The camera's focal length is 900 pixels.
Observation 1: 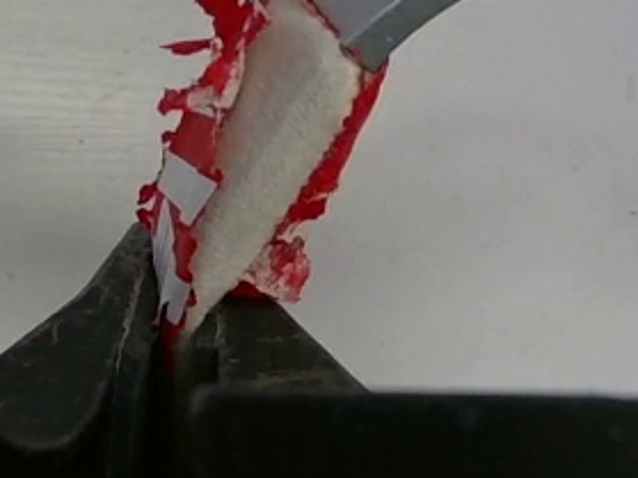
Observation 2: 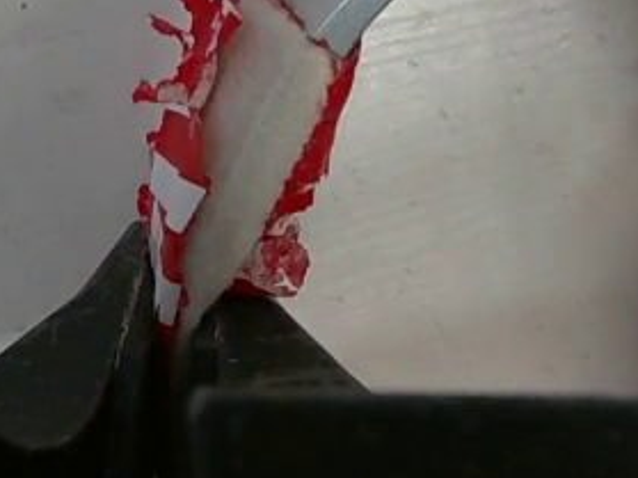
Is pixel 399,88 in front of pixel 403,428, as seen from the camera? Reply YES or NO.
NO
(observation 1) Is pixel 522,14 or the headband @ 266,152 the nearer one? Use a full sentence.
Comparing pixel 522,14 and the headband @ 266,152, the smaller distance from the camera belongs to the headband @ 266,152.
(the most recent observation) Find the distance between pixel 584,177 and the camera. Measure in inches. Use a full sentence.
Along the camera's viewing axis, pixel 584,177 is 6.7 in out.
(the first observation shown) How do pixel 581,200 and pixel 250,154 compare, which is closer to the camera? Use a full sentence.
Weighing pixel 581,200 against pixel 250,154 for camera distance, the nearer is pixel 250,154.
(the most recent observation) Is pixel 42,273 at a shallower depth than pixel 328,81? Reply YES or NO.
NO
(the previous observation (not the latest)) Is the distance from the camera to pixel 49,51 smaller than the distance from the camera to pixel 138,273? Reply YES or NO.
NO
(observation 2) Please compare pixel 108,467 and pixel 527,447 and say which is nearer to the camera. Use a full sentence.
Out of pixel 108,467 and pixel 527,447, closest to the camera is pixel 527,447.
